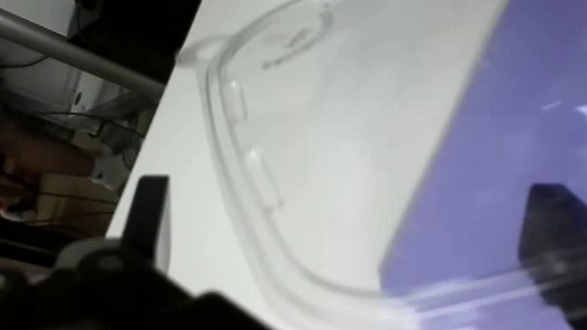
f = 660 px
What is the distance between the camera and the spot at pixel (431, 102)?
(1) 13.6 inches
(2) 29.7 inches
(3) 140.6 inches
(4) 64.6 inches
(1) 13.6 inches
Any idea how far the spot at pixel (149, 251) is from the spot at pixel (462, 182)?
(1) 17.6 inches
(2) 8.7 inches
(2) 8.7 inches
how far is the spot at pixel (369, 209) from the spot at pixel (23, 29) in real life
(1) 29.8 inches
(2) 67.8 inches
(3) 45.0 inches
(2) 67.8 inches
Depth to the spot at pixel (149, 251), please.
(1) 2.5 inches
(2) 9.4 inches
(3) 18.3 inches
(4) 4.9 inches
(4) 4.9 inches
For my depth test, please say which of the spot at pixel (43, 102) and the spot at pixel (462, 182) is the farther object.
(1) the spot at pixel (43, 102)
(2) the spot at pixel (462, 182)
(1) the spot at pixel (43, 102)
